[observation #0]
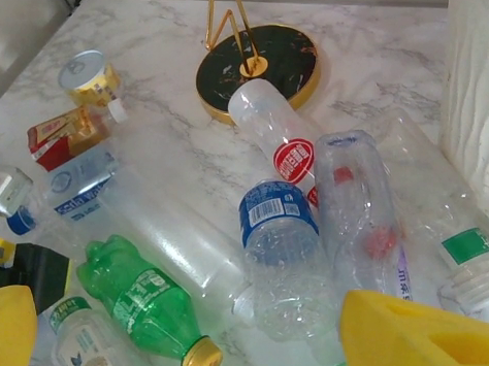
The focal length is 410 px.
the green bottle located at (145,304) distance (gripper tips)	10.2 inches
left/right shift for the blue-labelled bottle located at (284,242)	right 3.0 inches
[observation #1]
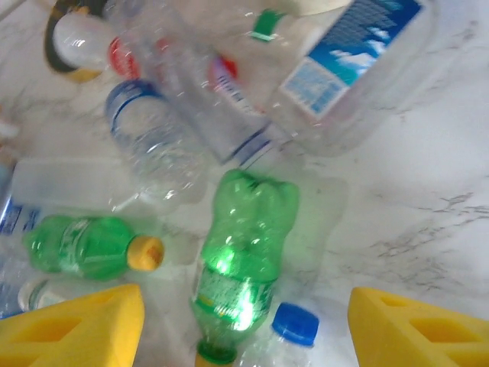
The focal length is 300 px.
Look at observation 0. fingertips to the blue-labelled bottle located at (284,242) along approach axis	7.6 inches
